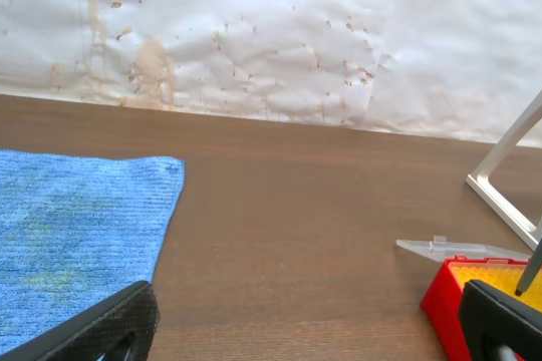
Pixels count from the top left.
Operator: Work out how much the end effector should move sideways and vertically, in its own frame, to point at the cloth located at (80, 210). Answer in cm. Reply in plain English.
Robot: Aligning the claw with the cloth located at (80, 210) in the gripper's own frame takes 24.1 centimeters left and 10.1 centimeters down.
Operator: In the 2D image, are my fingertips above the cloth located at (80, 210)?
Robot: No.
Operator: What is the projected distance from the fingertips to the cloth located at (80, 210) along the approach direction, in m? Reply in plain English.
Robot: In the gripper's forward direction, the gap from the tips to the cloth located at (80, 210) measures 0.200 meters.
